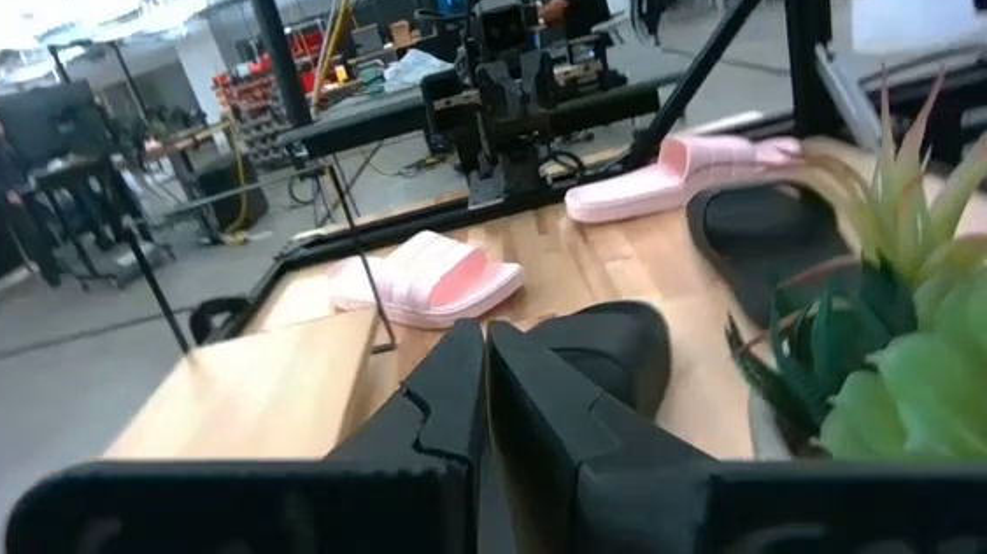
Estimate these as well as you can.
Query: Which way, and how far, should the hand shift sideways to be centered on the black slide at (x=763, y=228)?
Result: 9.4 in right.
Query: how far to the pink slide at (x=435, y=290) from the fingertips
Result: 15.1 in.
Query: How far forward along the approach axis does the black slide at (x=763, y=228) sit relative to the gripper's fingertips?
Result: 12.2 in.
